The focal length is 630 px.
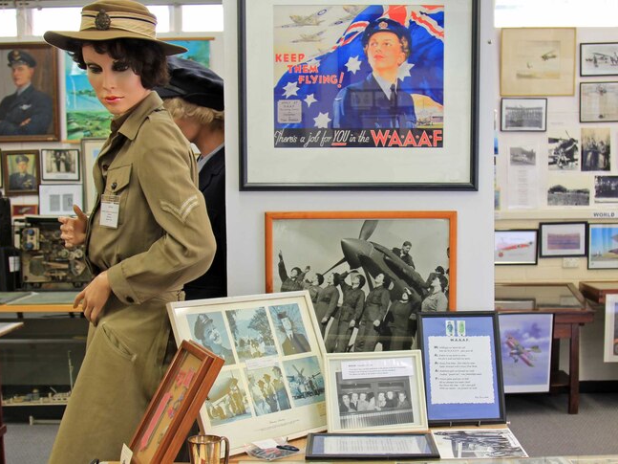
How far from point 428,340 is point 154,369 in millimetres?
755

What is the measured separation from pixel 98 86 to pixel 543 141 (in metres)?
3.89

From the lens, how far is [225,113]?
188cm

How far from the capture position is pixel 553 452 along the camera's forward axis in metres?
3.60

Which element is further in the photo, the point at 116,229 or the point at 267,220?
the point at 267,220

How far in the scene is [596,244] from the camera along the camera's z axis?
15.5 feet

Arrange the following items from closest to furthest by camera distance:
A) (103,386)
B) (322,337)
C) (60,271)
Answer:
(103,386), (322,337), (60,271)

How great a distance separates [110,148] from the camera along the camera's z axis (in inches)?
63.8

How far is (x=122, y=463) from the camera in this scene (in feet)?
4.67

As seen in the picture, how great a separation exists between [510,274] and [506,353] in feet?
2.48

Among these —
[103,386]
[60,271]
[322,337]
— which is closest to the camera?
[103,386]

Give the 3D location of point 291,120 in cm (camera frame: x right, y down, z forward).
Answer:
(-5, -33, 187)

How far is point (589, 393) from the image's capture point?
4.79 m

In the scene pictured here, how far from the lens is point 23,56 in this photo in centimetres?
486

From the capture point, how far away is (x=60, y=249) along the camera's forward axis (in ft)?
14.5

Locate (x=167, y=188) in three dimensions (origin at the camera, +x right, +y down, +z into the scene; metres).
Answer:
(-0.33, -0.10, 1.50)

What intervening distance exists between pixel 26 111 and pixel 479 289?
4161mm

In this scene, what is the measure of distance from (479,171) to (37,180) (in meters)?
4.02

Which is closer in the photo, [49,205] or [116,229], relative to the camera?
[116,229]

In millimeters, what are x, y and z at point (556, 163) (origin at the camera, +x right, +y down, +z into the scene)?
(1883, -524, 4716)

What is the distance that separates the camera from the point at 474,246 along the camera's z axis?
6.15 feet

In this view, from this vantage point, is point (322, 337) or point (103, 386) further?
point (322, 337)

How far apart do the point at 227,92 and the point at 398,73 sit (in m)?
0.51
